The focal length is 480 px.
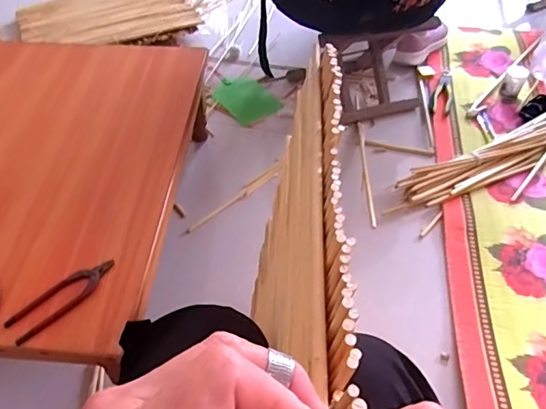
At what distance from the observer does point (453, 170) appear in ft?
3.476

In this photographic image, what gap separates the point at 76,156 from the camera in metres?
0.824

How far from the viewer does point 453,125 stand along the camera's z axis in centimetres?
121.1

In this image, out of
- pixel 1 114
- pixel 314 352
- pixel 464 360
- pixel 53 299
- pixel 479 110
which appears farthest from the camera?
pixel 479 110

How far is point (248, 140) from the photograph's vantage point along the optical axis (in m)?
1.208

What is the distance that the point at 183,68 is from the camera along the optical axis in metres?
0.987

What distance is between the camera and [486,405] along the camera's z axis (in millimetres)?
757

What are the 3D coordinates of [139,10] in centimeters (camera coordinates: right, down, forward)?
(-43.2, -62.8, 154.2)

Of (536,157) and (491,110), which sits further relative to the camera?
(491,110)

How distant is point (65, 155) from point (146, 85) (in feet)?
0.741

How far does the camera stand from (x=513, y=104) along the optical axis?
1.252 metres

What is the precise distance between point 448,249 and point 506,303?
14.4 centimetres

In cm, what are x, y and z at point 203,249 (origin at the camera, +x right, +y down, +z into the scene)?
(-15.5, 10.0, 106.0)

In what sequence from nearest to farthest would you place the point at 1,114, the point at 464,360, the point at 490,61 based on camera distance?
1. the point at 464,360
2. the point at 1,114
3. the point at 490,61

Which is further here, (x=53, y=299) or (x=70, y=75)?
(x=70, y=75)

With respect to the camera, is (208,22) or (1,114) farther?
(208,22)

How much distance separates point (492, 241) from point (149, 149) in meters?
0.687

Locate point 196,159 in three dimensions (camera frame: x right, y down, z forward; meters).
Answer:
(-0.189, -0.110, 1.178)

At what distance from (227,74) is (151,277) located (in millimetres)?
826

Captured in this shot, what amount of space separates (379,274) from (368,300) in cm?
6.4

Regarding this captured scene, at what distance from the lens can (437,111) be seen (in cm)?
124.0

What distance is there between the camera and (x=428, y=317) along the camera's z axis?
881 millimetres

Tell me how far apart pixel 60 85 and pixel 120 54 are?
15.2cm
